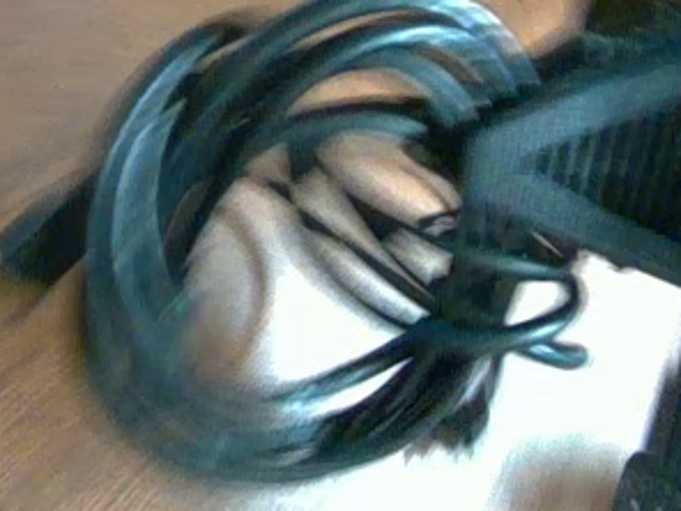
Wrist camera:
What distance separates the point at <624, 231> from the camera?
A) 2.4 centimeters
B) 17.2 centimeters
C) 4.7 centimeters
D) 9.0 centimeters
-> B)
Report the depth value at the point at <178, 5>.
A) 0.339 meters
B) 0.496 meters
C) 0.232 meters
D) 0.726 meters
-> A)
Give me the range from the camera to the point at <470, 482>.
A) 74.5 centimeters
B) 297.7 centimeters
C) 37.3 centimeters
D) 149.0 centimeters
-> C)
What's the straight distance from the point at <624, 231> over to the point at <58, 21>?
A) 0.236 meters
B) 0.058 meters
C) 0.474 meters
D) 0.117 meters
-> A)
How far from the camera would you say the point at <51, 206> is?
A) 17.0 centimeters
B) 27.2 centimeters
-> B)
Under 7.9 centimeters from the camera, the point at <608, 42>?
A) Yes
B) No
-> B)
